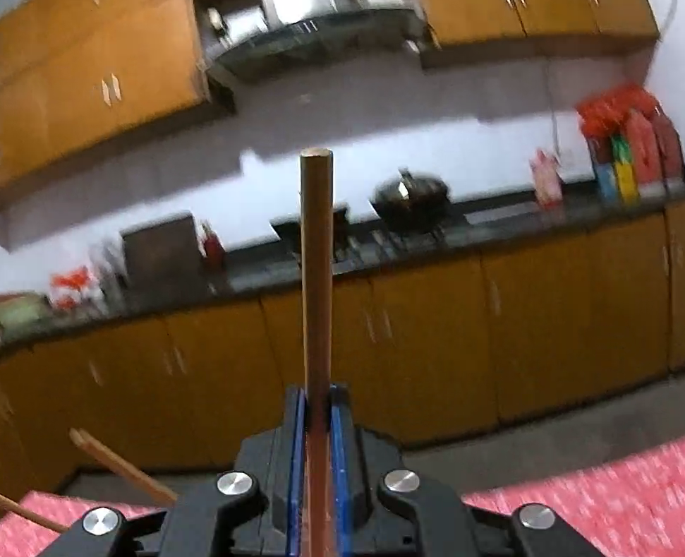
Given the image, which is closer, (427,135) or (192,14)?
(192,14)

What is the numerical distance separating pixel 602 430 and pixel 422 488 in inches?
65.80

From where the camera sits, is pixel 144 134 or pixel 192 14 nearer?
pixel 192 14

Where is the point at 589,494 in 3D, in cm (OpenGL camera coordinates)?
(28.8, -24.4, -39.7)

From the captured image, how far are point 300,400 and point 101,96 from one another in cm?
195.4

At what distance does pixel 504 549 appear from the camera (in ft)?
0.21

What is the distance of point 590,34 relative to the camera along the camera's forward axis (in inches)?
55.49

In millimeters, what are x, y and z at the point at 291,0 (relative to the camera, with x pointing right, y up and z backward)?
(-191, 1133, -1506)

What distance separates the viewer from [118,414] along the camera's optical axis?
62.85 inches

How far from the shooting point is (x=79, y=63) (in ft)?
5.01

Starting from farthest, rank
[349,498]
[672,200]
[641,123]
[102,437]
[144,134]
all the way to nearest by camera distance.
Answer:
[144,134] > [102,437] > [641,123] > [672,200] > [349,498]

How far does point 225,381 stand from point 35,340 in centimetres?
92.8

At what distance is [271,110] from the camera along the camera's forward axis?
74.91 inches

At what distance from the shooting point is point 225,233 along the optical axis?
201.5 cm

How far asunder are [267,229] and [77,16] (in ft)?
4.67

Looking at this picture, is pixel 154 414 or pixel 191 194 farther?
pixel 191 194

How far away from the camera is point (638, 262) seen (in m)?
1.36

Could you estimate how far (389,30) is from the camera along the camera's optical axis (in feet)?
5.10

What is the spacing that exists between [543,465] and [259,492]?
151.6 cm

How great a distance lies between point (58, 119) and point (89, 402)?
128.8 cm

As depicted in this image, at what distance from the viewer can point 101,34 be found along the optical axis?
1499mm

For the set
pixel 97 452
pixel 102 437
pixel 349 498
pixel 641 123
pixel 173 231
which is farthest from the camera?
pixel 173 231

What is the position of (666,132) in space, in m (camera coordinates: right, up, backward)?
(1.436, 0.646, -1.447)
